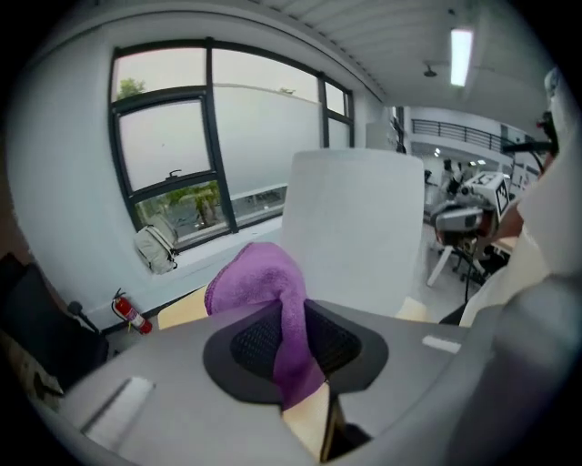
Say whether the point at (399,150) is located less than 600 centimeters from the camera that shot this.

yes

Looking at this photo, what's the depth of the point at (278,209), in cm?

Looks like 191.5 centimeters.

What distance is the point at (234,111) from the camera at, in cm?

The point at (234,111) sits about 107.7 centimeters away.

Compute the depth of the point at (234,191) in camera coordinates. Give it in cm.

I'd say 142.4 centimeters.

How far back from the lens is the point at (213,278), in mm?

It's roughly 1245 millimeters from the lens.

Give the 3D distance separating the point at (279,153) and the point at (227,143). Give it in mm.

About 654 millimeters.

